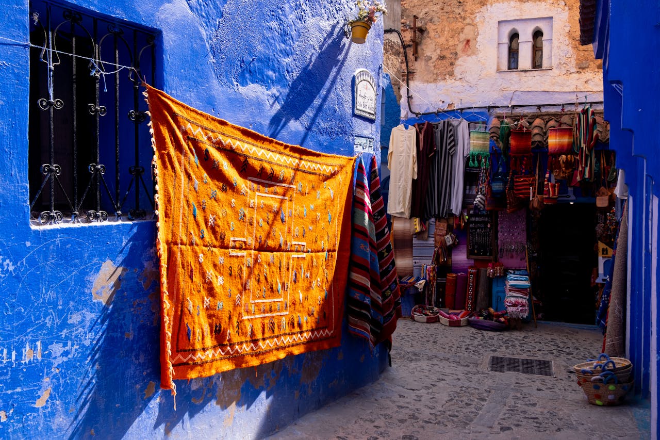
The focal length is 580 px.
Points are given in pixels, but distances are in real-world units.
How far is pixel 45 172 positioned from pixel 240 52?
5.75 feet

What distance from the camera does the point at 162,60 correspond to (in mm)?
3424

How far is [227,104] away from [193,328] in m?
1.53

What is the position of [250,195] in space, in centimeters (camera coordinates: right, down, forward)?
(-56, -17, 405)

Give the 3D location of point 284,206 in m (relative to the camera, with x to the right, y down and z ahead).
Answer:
(-0.35, -0.10, 4.45)

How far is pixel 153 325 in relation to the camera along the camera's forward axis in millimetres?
3383

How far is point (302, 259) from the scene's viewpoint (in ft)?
15.5

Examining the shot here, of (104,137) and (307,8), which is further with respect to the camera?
(307,8)

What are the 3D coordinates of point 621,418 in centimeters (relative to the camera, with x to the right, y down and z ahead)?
(256, 174, 510)

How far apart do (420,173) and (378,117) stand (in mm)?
3921

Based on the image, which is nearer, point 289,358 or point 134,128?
point 134,128

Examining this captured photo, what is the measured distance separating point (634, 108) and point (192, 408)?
11.7 feet

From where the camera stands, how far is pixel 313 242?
4863 millimetres

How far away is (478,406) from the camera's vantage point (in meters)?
5.46

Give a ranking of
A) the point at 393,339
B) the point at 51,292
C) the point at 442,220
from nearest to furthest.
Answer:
the point at 51,292
the point at 393,339
the point at 442,220

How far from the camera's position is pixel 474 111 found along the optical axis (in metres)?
10.5

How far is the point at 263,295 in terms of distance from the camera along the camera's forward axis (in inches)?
166

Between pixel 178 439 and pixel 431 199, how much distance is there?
7311mm

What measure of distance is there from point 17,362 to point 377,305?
11.9 feet

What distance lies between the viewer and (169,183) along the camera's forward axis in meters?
3.34

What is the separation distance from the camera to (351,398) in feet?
18.0

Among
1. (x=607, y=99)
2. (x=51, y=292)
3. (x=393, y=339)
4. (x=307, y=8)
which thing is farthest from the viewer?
(x=393, y=339)

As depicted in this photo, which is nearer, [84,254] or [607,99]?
[84,254]
